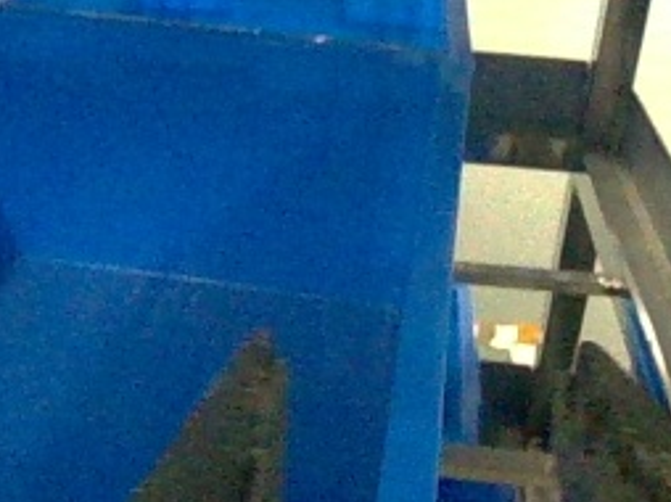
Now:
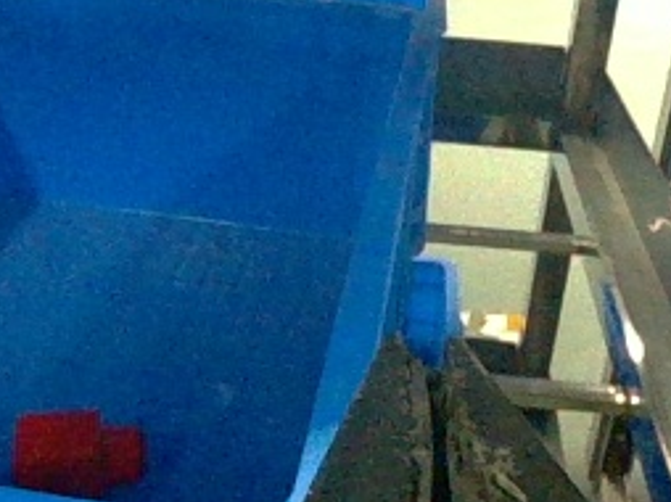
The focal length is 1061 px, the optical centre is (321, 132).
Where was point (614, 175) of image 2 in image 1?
[643, 204]
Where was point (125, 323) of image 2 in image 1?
[117, 411]
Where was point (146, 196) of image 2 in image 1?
[140, 253]
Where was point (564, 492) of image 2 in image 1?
on the gripper
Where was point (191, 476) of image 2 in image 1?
out of view
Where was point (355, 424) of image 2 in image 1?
on the gripper
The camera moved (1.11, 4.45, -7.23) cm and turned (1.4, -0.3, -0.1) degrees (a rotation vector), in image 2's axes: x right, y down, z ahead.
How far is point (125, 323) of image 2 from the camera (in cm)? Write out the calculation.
Same point in image 1: (117, 411)
Lens distortion: small
Without the rotation = (117, 411) rotated by (-1.4, 0.3, 0.1) degrees = (121, 438)
Parallax in y = 438 − 323 = 115 px
Pixels from centre = 438 − 132 = 306 px
Depth = (focal length × move down − pixels from centre × move ahead) ÷ parallax = (1061 × 4.45 − 306 × (-7.23)) ÷ 115 = (4721.45 − (-2212.38)) ÷ 115 = 6933.83 ÷ 115 = 60.3 cm
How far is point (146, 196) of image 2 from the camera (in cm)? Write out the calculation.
Same point in image 1: (140, 253)
Lens distortion: small
Without the rotation = (140, 253) rotated by (-1.4, 0.3, 0.1) degrees = (145, 279)
Parallax in y = 279 − 196 = 83 px
Pixels from centre = 279 − 132 = 147 px
Depth = (focal length × move down − pixels from centre × move ahead) ÷ parallax = (1061 × 4.45 − 147 × (-7.23)) ÷ 83 = (4721.45 − (-1062.81)) ÷ 83 = 5784.26 ÷ 83 = 69.7 cm
